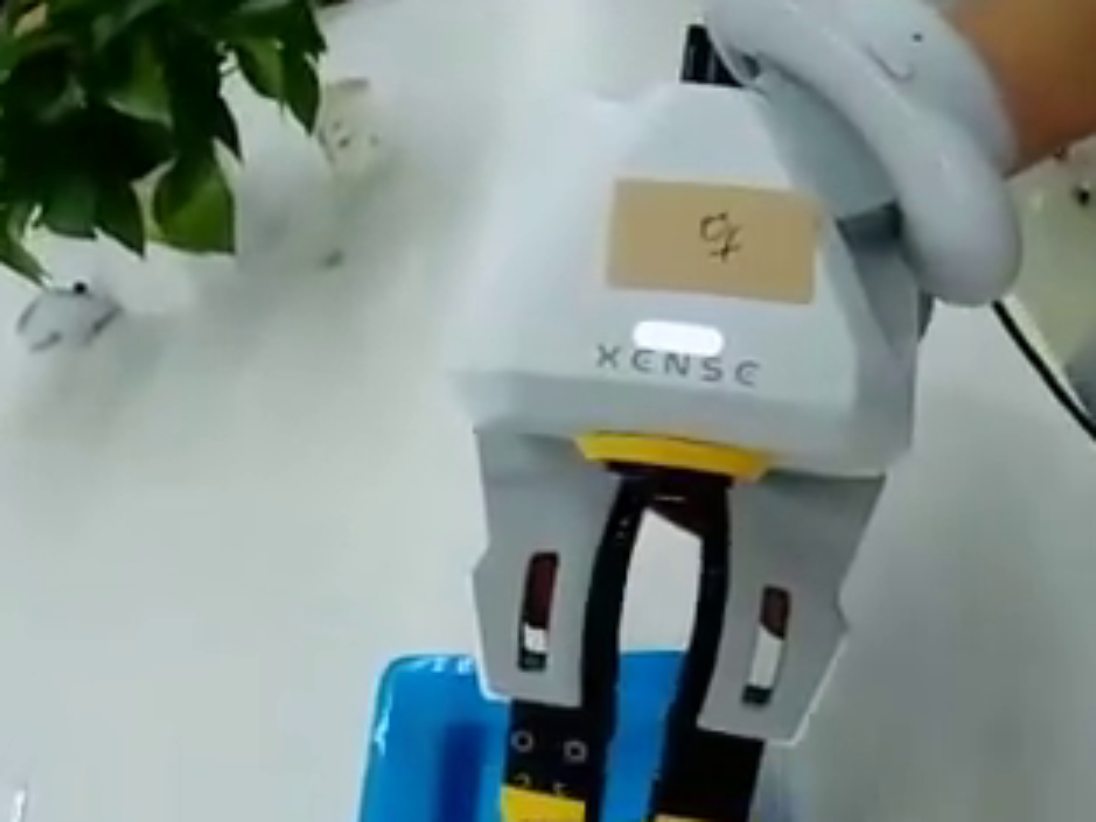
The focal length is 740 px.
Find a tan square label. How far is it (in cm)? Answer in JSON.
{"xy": [681, 236], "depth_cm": 8.7}
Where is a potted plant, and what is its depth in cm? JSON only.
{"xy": [99, 89], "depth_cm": 30.7}
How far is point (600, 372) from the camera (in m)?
0.089
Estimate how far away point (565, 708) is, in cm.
16.2
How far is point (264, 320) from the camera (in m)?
0.491
